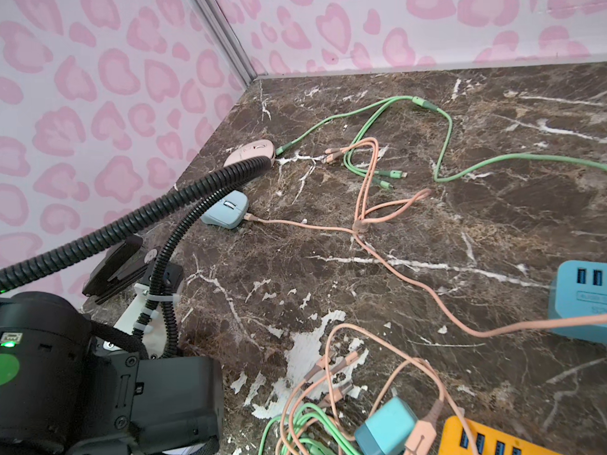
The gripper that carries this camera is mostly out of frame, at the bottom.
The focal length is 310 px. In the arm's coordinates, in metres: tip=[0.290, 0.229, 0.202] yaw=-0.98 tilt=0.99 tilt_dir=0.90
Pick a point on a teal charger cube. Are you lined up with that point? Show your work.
Teal charger cube: at (381, 435)
Spot straight below the gripper: (420, 439)
Gap right in the image: about -0.023 m
Gap up in the image: about 0.002 m
Image right, in the arm's axes = (cos(yaw), sin(yaw)) = (cos(-0.98), sin(-0.98)) = (0.557, -0.830)
Image up, in the arm's axes = (-sin(yaw), cos(yaw)) = (0.830, 0.557)
Move = gap right * image right + gap up * image up = -0.023 * (0.557, -0.830) + 0.002 * (0.830, 0.557) = (-0.011, 0.020) m
New position = tip + move = (0.290, 0.229) + (-0.011, 0.020) = (0.279, 0.249) m
Length of the move = sqrt((-0.011)^2 + 0.020^2) = 0.023 m
Lined up (within 0.02 m)? 0.023 >= 0.02, so no
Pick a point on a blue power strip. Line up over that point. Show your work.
Blue power strip: at (594, 288)
Spot straight below the gripper: (420, 439)
Gap right in the image: about 0.142 m
Gap up in the image: about 0.095 m
Image right, in the arm's axes = (cos(yaw), sin(yaw)) = (cos(-0.98), sin(-0.98)) = (0.557, -0.830)
Image up, in the arm's axes = (-sin(yaw), cos(yaw)) = (0.830, 0.557)
Move = gap right * image right + gap up * image up = 0.142 * (0.557, -0.830) + 0.095 * (0.830, 0.557) = (0.158, -0.065) m
New position = tip + move = (0.290, 0.229) + (0.158, -0.065) = (0.448, 0.164) m
Length of the move = sqrt(0.158^2 + (-0.065)^2) = 0.171 m
Lined up before moving (within 0.02 m)? 0.171 >= 0.02, so no
